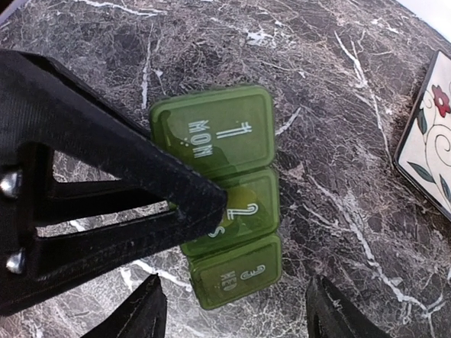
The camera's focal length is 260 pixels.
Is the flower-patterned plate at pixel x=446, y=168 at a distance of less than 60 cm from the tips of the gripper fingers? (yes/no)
Yes

